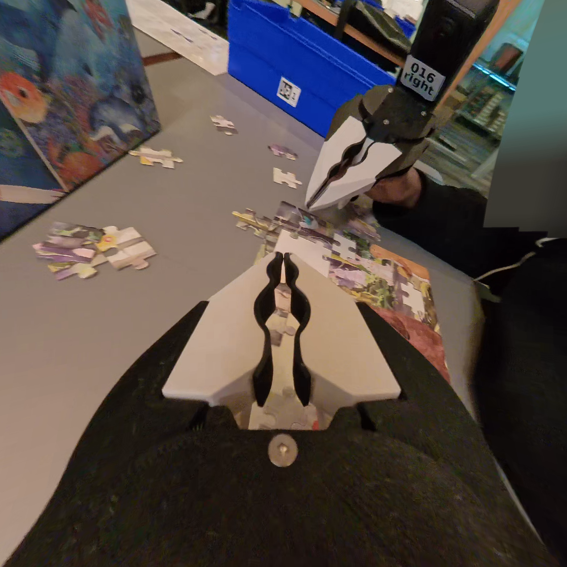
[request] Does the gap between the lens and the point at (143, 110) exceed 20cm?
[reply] yes
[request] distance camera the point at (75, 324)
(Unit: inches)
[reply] The point at (75, 324) sits about 6.3in away.
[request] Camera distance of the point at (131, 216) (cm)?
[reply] 21.8cm or so.
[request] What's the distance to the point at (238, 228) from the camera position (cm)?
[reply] It's about 25.6cm away.
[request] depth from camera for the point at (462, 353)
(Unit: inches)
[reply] About 10.6in.
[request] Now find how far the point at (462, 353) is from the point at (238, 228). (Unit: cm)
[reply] That's roughly 27.5cm.
